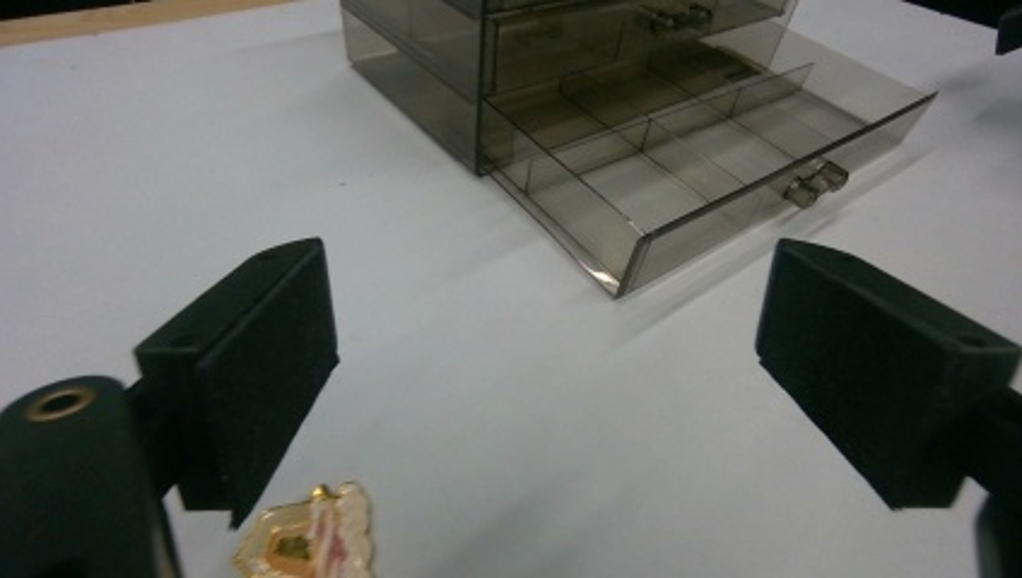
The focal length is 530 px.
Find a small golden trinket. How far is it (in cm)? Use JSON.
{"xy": [307, 543], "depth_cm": 12.6}
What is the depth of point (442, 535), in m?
0.135
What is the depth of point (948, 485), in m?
0.068
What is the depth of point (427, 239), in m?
0.213
